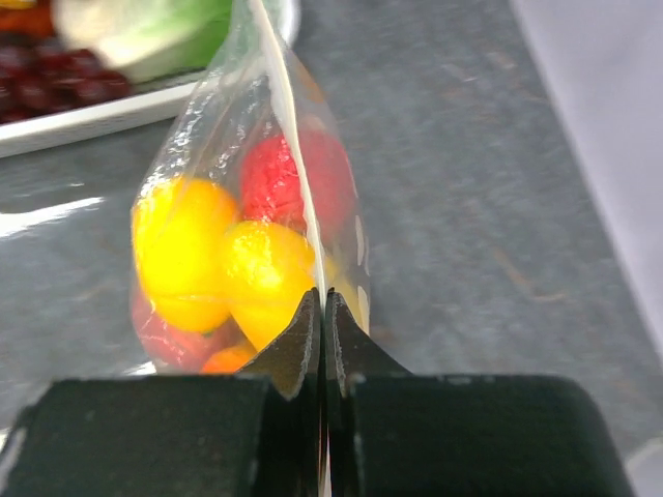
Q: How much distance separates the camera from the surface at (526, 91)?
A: The camera is separated from the surface at (526, 91) by 0.492 meters.
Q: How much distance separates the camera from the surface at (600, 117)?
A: The camera is separated from the surface at (600, 117) by 0.476 meters.
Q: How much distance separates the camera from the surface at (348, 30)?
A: The camera is separated from the surface at (348, 30) by 0.437 meters.
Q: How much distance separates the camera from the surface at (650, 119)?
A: The camera is separated from the surface at (650, 119) by 0.431 meters.
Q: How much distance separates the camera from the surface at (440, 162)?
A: The camera is separated from the surface at (440, 162) by 0.449 meters.
